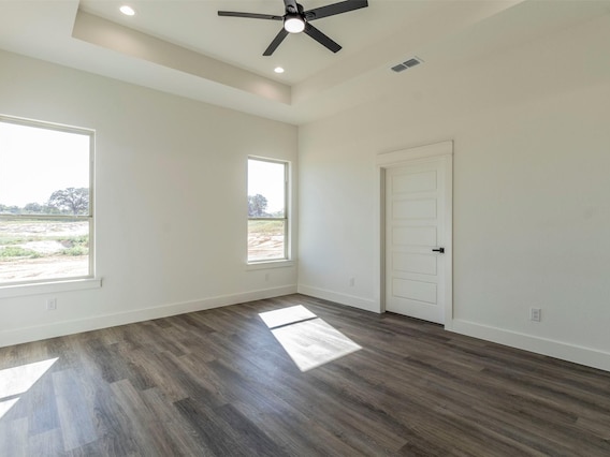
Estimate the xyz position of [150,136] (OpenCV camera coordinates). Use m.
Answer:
(-2.10, -1.25, 4.46)

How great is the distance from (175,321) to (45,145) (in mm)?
2630

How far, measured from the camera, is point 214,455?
186 centimetres

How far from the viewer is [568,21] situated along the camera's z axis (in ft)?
9.74

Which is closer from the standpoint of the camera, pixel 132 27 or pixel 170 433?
pixel 170 433

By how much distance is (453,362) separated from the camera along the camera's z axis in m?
3.09

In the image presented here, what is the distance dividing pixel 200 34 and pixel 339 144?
8.44ft

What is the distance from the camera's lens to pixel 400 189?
4.67m

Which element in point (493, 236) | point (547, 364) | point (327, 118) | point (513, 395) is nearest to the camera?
point (513, 395)

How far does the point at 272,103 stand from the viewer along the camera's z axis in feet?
16.3

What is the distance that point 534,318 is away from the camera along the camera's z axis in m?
3.31

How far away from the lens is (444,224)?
411 centimetres

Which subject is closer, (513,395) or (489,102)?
(513,395)

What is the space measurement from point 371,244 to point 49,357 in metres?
4.04

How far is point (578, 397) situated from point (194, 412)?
2850 mm

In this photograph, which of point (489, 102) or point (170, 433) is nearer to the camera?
point (170, 433)

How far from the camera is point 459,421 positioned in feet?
7.11

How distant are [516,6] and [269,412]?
382 centimetres

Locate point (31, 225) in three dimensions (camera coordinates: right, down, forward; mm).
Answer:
(-3110, -31, 3737)

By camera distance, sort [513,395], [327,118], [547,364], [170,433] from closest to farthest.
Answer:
[170,433], [513,395], [547,364], [327,118]

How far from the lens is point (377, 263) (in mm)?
4844

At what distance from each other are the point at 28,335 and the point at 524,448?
4676 millimetres

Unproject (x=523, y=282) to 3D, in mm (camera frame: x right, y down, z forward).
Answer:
(2302, 570, 3393)
